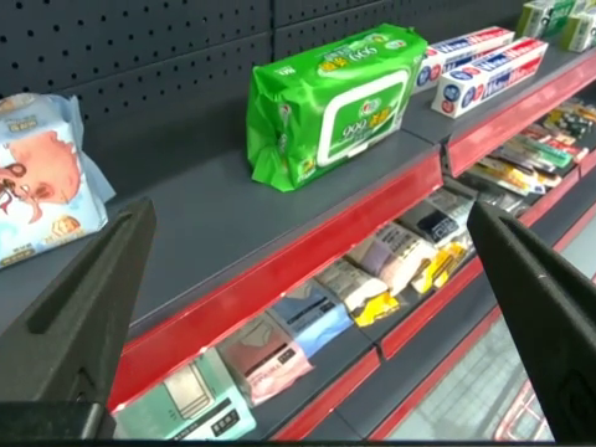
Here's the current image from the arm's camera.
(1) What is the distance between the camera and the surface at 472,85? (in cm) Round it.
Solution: 50 cm
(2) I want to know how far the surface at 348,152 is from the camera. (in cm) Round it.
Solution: 42 cm
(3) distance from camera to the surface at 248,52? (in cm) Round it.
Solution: 63 cm
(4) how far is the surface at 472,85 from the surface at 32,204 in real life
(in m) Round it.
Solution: 0.48 m
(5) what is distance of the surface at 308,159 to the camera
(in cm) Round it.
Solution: 38 cm
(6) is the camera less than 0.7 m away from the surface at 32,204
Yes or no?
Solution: Yes
